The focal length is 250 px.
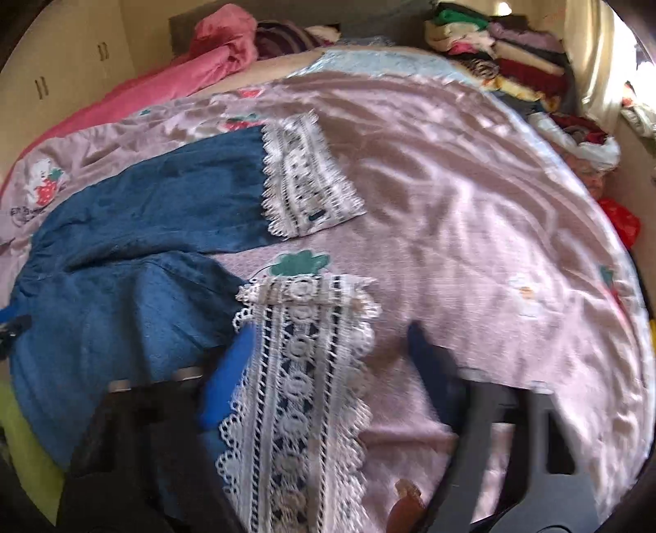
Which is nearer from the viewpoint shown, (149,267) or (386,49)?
(149,267)

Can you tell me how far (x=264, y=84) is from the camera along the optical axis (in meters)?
0.49

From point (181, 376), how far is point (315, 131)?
0.924 ft

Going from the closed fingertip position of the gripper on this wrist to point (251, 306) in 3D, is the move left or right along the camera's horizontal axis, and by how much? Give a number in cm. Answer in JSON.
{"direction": "left", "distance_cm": 4.2}

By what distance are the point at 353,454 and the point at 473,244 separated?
0.466ft

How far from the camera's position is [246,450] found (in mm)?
91

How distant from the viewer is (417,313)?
127 mm

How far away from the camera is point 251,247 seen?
17.0cm

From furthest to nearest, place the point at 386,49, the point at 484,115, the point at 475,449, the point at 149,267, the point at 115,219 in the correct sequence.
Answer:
the point at 386,49
the point at 484,115
the point at 115,219
the point at 149,267
the point at 475,449

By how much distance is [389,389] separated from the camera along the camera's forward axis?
108 millimetres

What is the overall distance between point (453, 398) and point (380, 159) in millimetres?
204

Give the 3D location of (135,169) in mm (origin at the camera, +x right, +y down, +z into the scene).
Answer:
(-255, -122, 248)

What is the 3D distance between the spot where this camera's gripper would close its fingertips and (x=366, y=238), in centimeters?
6.6

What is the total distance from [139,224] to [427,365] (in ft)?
0.84

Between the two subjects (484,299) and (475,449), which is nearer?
(475,449)

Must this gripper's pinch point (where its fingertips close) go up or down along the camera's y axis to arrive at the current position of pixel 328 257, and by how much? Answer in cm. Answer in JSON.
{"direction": "up", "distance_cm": 3.9}

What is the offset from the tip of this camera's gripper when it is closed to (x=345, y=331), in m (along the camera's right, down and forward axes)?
(0.008, -0.002, -0.009)

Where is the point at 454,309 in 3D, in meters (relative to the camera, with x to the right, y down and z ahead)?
(0.069, 0.026, 0.124)

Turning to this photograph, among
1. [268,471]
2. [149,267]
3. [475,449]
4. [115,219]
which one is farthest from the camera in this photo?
[115,219]

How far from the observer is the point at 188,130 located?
323 millimetres

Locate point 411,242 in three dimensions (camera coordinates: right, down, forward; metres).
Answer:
(0.053, -0.012, 0.153)

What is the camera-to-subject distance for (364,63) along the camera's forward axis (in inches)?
26.31

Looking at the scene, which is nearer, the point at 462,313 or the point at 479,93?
the point at 462,313

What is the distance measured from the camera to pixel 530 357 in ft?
0.34

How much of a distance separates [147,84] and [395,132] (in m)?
0.86

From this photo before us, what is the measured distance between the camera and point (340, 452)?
3.59 inches

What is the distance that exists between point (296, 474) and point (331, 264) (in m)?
0.12
